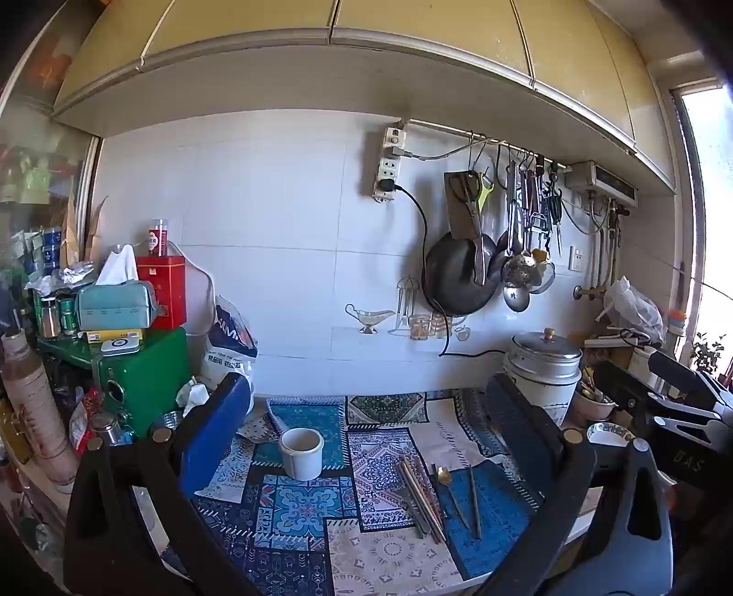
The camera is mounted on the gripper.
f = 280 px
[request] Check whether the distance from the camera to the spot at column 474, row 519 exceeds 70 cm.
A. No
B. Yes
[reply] A.
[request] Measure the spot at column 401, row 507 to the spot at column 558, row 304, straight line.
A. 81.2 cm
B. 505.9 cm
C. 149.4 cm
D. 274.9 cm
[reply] A.
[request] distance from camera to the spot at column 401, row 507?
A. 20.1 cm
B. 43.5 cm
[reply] B.
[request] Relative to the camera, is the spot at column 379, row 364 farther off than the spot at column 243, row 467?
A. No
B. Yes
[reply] B.
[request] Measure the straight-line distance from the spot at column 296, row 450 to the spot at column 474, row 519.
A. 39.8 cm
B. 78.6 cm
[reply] A.
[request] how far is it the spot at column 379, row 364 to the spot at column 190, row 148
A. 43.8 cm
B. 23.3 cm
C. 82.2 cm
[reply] C.
